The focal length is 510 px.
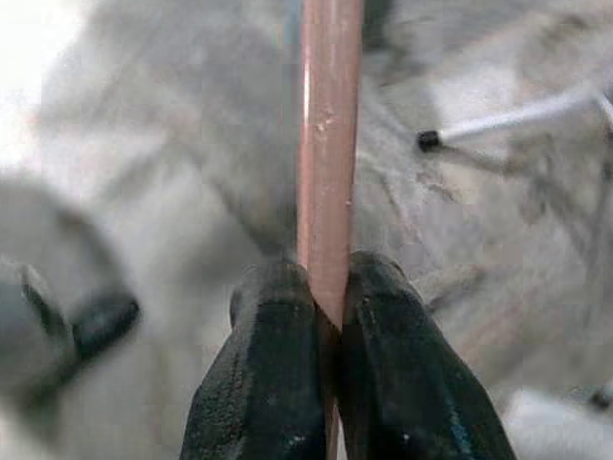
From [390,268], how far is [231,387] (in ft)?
0.116

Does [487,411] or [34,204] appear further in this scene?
[34,204]

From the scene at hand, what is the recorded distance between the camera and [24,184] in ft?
2.136

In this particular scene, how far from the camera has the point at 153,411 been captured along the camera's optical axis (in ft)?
2.132

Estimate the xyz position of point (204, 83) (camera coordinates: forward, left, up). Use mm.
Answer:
(729, 148, 212)

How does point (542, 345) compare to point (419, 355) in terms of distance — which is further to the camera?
point (542, 345)

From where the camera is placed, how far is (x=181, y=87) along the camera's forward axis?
28.33 inches

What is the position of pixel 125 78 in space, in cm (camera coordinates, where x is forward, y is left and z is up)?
(70.3, 25.5, 21.3)

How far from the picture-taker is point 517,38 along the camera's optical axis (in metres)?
0.886

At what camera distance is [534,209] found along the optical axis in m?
0.848

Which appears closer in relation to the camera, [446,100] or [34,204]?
[34,204]

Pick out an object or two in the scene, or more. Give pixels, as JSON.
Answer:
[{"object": "thin pink hanger", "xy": [331, 108]}]

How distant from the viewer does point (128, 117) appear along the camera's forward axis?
2.282 ft

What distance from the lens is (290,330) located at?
69 mm

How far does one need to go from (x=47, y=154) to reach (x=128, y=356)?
291 mm

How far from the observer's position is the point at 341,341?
79 mm

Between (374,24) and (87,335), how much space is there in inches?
24.99
